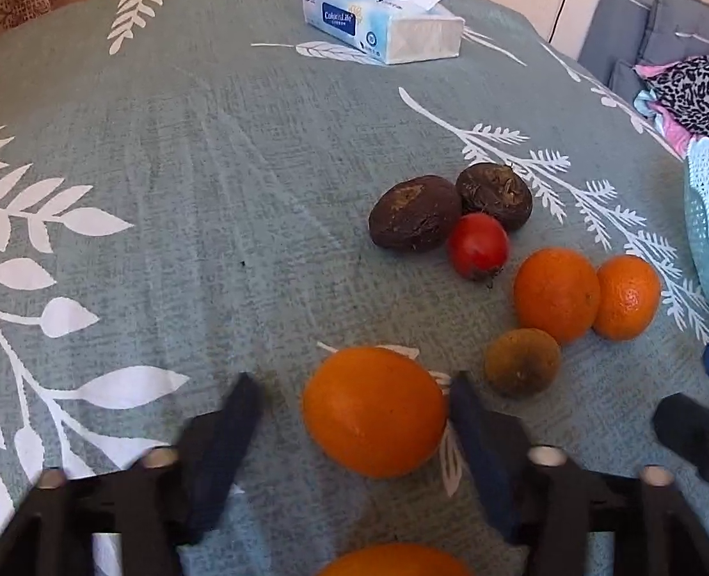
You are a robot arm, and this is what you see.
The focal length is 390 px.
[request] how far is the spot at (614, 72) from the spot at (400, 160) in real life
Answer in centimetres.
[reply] 147.7 centimetres
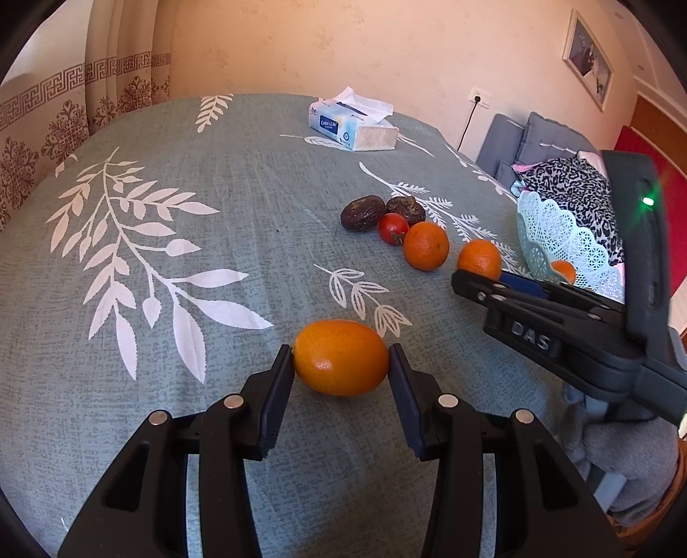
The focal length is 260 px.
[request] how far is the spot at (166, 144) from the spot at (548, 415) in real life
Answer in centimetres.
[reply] 51.3 centimetres
